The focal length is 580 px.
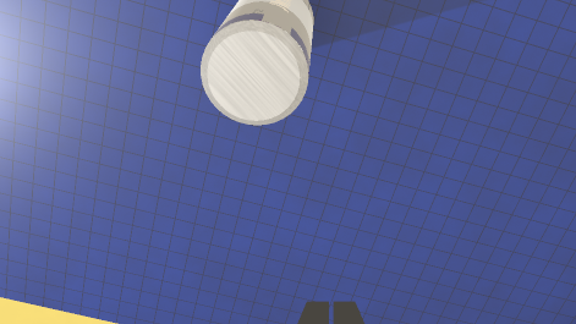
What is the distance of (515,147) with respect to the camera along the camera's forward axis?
1.432 ft

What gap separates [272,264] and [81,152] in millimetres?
177

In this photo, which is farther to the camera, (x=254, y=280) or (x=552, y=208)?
(x=254, y=280)

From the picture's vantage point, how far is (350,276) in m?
0.497

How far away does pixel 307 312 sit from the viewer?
0.325 ft

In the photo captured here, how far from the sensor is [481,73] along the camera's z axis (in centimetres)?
41.4

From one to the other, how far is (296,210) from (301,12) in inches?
7.12

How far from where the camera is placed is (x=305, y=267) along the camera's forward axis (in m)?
0.495

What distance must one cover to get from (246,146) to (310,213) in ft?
0.251

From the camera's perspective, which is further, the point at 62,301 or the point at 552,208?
the point at 62,301

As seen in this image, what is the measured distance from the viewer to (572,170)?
0.442 m

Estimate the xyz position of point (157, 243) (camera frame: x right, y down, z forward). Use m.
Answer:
(-0.109, 0.069, 0.493)

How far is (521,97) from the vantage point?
0.420m

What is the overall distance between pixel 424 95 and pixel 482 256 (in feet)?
0.501

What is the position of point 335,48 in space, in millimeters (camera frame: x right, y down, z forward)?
(34, -80, 413)

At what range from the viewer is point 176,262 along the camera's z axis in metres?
0.500

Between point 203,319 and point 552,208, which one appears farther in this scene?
point 203,319

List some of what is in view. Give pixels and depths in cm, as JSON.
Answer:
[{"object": "can", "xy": [261, 55], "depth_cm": 28.1}]
